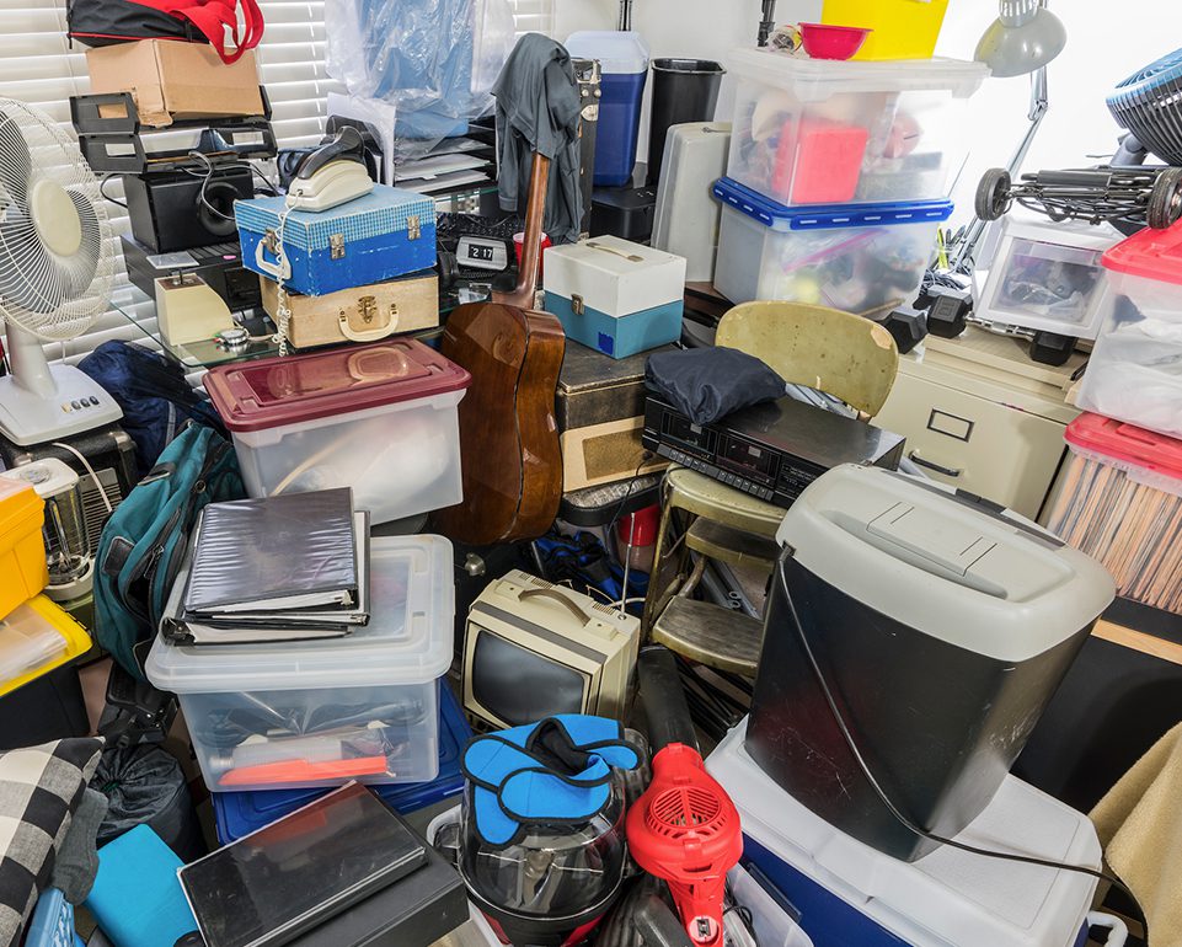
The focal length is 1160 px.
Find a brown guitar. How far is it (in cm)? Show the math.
Location: (509, 405)
Edges: (498, 541), (535, 154)
Size in pixels = sqrt((535 - 498)^2 + (541 - 154)^2) = 389 px
Real size ≈ 71.7 cm
Depth = focal length * real size / size in pixels = 1160 * 71.7 / 389 = 213.8 cm
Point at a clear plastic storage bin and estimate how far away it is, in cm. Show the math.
Location: (327, 686)
Edges: (194, 750), (453, 627)
Size in pixels = sqrt((453 - 194)^2 + (750 - 627)^2) = 287 px
Real size ≈ 43.5 cm
Depth = focal length * real size / size in pixels = 1160 * 43.5 / 287 = 175.8 cm
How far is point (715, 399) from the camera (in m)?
1.980
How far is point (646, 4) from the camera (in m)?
2.991
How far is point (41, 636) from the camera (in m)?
1.715
